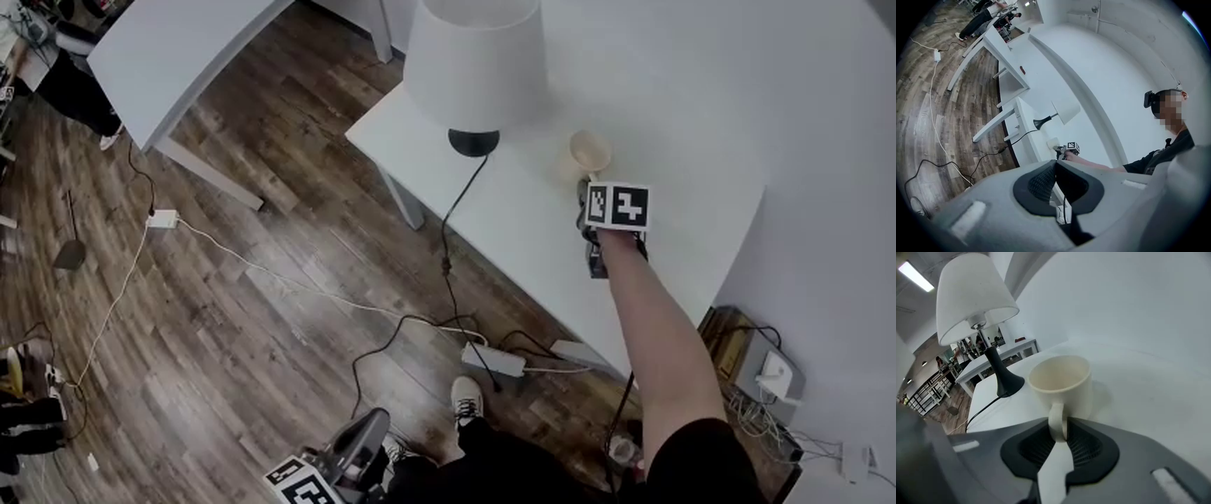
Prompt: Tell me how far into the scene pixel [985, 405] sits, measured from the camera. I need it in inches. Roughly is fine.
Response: 9 in

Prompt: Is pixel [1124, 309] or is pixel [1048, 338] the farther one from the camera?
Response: Pixel [1048, 338]

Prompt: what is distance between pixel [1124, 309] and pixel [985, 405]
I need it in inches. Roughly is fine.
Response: 21 in

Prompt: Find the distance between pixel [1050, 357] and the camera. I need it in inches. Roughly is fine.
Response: 16 in

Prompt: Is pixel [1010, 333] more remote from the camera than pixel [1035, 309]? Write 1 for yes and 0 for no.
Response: 1

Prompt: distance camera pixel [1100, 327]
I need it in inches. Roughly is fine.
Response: 13 in

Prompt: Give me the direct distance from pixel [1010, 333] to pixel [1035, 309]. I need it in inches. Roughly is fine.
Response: 70 in

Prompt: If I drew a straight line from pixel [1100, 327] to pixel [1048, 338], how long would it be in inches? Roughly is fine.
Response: 20 in

